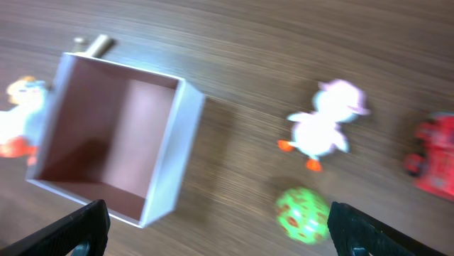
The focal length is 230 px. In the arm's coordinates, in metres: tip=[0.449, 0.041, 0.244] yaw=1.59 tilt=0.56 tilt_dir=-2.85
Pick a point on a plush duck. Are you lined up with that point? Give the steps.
Plush duck: at (317, 136)
Where the gripper would land: (254, 169)
Error right in the image ≈ 0.081 m
Error up in the image ≈ 0.046 m
Image right, in the arm's axes = (cos(yaw), sin(yaw)) = (cos(1.59), sin(1.59)) = (-0.019, 1.000)
Image up, in the arm's axes = (-sin(yaw), cos(yaw)) = (-1.000, -0.019)
Move = error right × image right + error up × image up = 0.081 × (-0.019, 1.000) + 0.046 × (-1.000, -0.019) = (-0.048, 0.080) m
Target = tip + move = (0.449, 0.041) + (-0.048, 0.080) = (0.401, 0.121) m
Distance to move = √((-0.048)² + 0.080²) = 0.093 m
Lined up (within 0.02 m)? 0.093 ≥ 0.02, so no
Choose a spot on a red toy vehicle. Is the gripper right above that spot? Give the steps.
Red toy vehicle: at (429, 163)
Where the gripper would land: (254, 169)
Error right in the image ≈ 0.203 m
Error up in the image ≈ 0.013 m
Image right, in the arm's axes = (cos(yaw), sin(yaw)) = (cos(1.59), sin(1.59)) = (-0.019, 1.000)
Image up, in the arm's axes = (-sin(yaw), cos(yaw)) = (-1.000, -0.019)
Move = error right × image right + error up × image up = 0.203 × (-0.019, 1.000) + 0.013 × (-1.000, -0.019) = (-0.017, 0.203) m
Target = tip + move = (0.449, 0.041) + (-0.017, 0.203) = (0.432, 0.244) m
Distance to move = √((-0.017)² + 0.203²) = 0.204 m
Lined up (within 0.02 m)? 0.204 ≥ 0.02, so no
